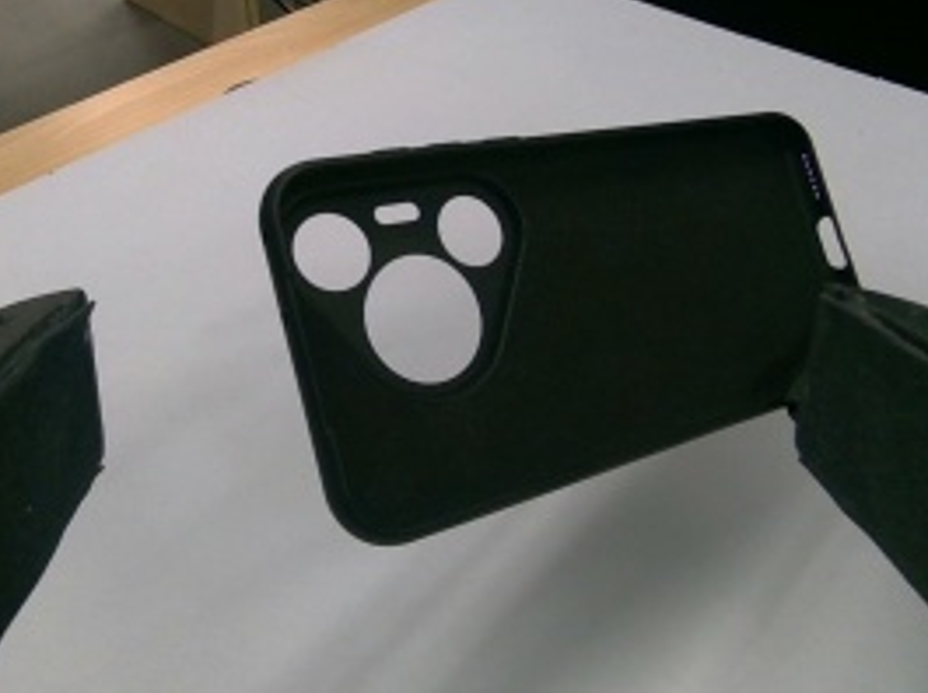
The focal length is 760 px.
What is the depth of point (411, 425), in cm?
15.5
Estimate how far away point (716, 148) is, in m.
0.21
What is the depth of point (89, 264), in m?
0.35
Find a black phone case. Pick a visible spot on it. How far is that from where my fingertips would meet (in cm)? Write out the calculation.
Where the fingertips would meet: at (438, 316), depth ≈ 11.2 cm
Black phone case: at (649, 285), depth ≈ 19.0 cm
Forward = object depth - fingertip depth = 19.0 - 11.2 = 7.8 cm
Right of the fingertips ≈ 6.1 cm
Down from the fingertips ≈ -0.3 cm
Straight-line distance = sqrt(forward^2 + right^2 + down^2) = sqrt(7.8^2 + 6.1^2 + (-0.3)^2) = 9.9 cm
